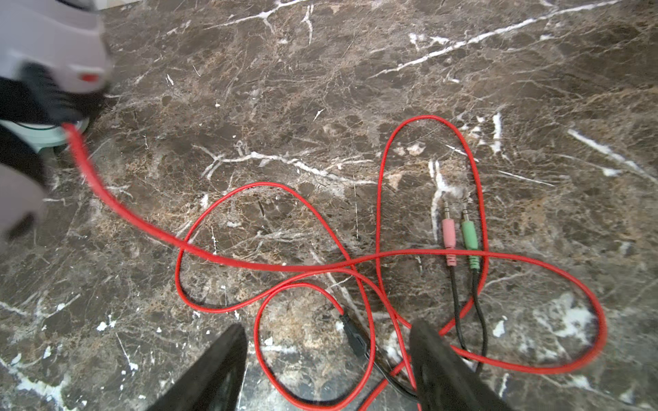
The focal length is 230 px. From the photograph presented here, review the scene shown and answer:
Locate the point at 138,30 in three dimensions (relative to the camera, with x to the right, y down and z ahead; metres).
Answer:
(-0.319, -0.271, 0.387)

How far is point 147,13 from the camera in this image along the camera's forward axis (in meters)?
0.398

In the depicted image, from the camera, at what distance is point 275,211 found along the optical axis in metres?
0.228

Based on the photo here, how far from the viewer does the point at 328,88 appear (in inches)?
10.39

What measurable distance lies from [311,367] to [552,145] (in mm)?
262

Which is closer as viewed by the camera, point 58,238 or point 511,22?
point 511,22

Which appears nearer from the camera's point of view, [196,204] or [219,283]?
[219,283]

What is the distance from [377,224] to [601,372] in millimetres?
164

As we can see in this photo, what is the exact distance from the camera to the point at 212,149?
0.888ft

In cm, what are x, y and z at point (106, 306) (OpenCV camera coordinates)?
(-22.5, 9.9, 23.3)

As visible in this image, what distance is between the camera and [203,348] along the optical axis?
7.89 inches

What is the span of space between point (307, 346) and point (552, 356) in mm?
169

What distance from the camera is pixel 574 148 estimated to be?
0.625 feet

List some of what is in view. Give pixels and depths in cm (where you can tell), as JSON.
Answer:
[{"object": "green plug", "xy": [470, 236], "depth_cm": 18.3}, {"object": "pink plug", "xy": [448, 236], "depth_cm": 18.6}, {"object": "thin red cable", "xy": [284, 266]}]

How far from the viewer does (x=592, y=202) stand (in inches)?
6.91

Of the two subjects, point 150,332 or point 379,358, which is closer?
point 379,358

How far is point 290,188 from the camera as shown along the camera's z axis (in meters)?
0.233

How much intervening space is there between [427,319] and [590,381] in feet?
0.322
